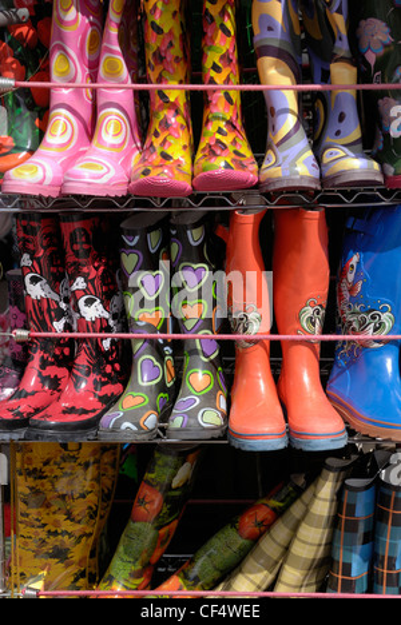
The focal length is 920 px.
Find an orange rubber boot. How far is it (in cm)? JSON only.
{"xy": [308, 321], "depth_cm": 142.4}
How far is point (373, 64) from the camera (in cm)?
135.1
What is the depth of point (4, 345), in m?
1.536
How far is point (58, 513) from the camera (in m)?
1.531
